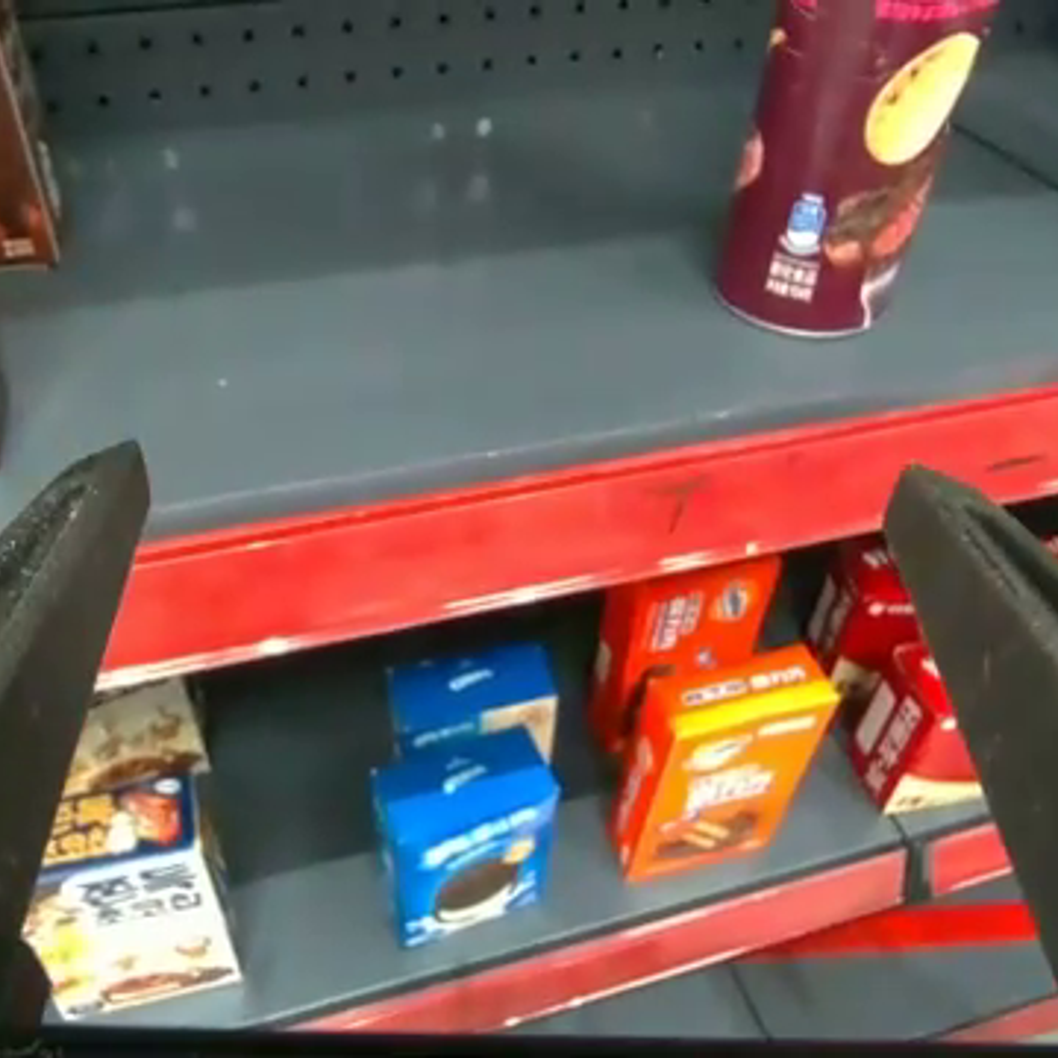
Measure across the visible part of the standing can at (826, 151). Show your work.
Physical size ~ 6.1 cm
Endpoints: (752, 135), (933, 176)
Size in the image = sqrt((933 - 752)**2 + (176 - 135)**2) = 186 px
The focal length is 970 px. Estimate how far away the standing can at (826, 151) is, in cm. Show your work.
Distance from the camera = focal length * physical size / size in the image = 970 * 6.1 / 186 = 31.8 cm
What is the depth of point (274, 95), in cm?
48.7
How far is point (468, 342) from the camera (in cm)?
34.9
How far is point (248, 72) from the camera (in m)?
0.48
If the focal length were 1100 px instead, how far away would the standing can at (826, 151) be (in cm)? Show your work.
Distance from the camera = focal length * physical size / size in the image = 1100 * 6.1 / 186 = 36.1 cm
